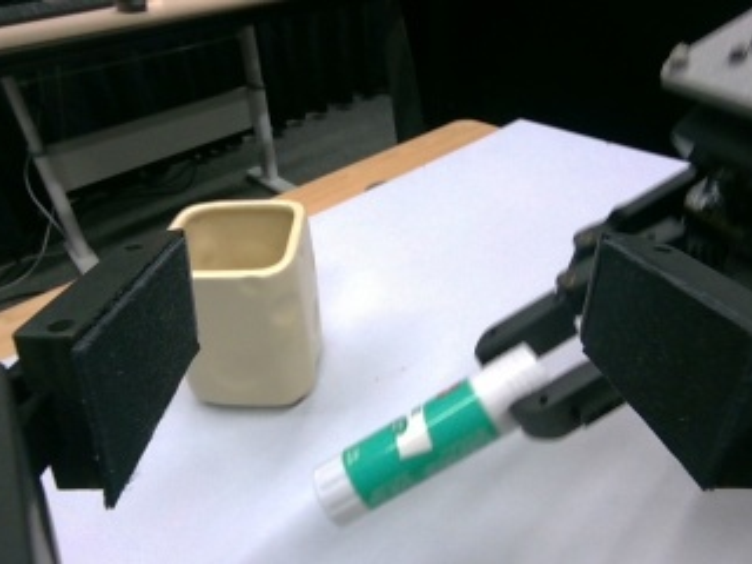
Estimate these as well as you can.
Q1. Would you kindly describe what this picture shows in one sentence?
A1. A black robotic gripper holds a green and white glue stick over a white tabletop next to a cream-coloured cup, with another pair of black jaws framing the view.

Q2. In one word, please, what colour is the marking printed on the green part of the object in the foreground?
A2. White

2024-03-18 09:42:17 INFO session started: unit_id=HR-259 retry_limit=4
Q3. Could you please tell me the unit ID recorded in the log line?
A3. The unit ID in the log line is HR-259.

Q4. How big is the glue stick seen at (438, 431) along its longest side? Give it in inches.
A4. The length of the glue stick seen at (438, 431) is about 3.6 inches.

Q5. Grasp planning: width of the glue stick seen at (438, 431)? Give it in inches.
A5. Measured across, the glue stick seen at (438, 431) comes to 0.9 inches.

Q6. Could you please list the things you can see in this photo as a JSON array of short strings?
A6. ["glue stick", "cream-coloured cup", "table with a white top", "black gripper jaws at the edges", "black gripper holding the glue stick", "second desk in the background"]

